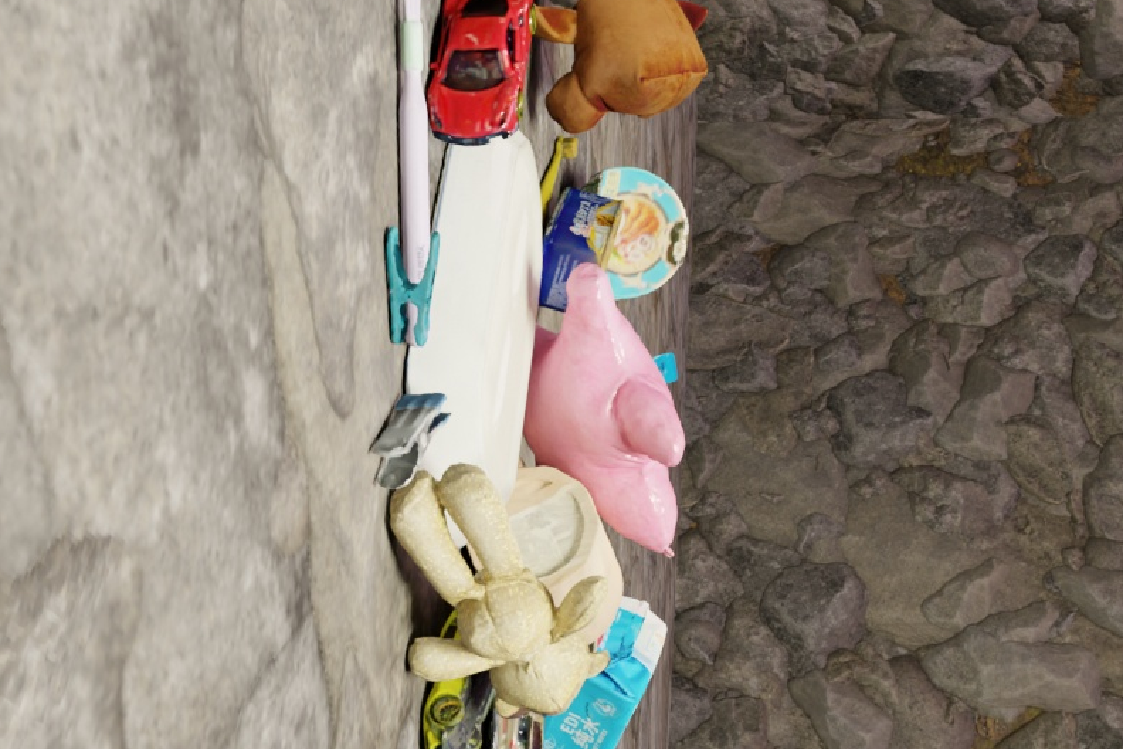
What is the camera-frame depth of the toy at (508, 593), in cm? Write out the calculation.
Edges: (416, 476), (563, 711)
True span parallel to the image plane ~ 13.4 cm
Span in pixels = sqrt((563 - 416)**2 + (711 - 476)**2) = 277 px
Focal length ~ 1300 px
Depth = focal length * true span / span in pixels = 1300 * 13.4 / 277 = 62.9 cm
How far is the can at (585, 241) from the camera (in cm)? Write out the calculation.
Edges: (594, 194), (553, 311)
True span parallel to the image plane ~ 9.3 cm
Span in pixels = sqrt((594 - 553)**2 + (311 - 194)**2) = 124 px
Depth = focal length * true span / span in pixels = 1300 * 9.3 / 124 = 97.5 cm
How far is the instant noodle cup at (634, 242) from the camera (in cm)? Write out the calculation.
Edges: (617, 166), (647, 294)
True span parallel to the image plane ~ 11.6 cm
Span in pixels = sqrt((647 - 617)**2 + (294 - 166)**2) = 131 px
Depth = focal length * true span / span in pixels = 1300 * 11.6 / 131 = 115.1 cm
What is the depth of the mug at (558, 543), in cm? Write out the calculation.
Edges: (520, 466), (600, 638)
True span parallel to the image plane ~ 11.6 cm
Span in pixels = sqrt((600 - 520)**2 + (638 - 466)**2) = 190 px
Depth = focal length * true span / span in pixels = 1300 * 11.6 / 190 = 79.4 cm
